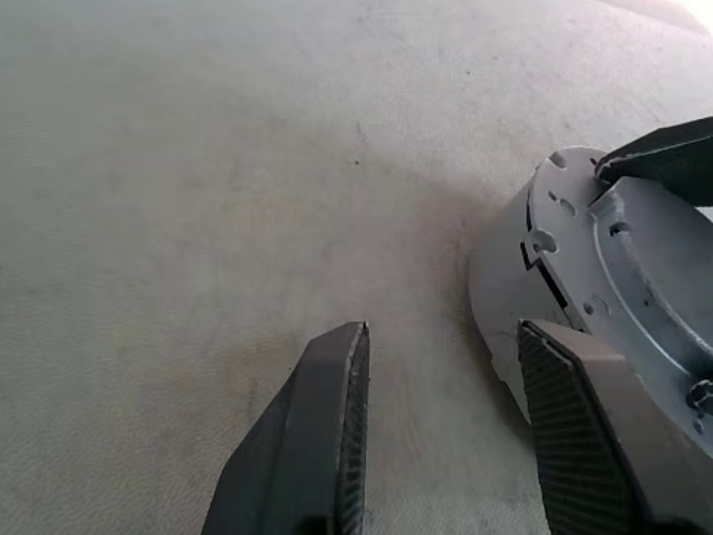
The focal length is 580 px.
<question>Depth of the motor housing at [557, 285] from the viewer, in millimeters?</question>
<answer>120 mm.</answer>
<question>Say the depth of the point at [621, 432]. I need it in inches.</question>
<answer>2.4 in.</answer>
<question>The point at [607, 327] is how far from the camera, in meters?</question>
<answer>0.118 m.</answer>
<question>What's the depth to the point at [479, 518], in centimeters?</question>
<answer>11.2 cm.</answer>
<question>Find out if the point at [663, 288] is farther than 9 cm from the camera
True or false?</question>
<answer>True.</answer>
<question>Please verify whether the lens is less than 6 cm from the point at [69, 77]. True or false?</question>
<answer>False.</answer>
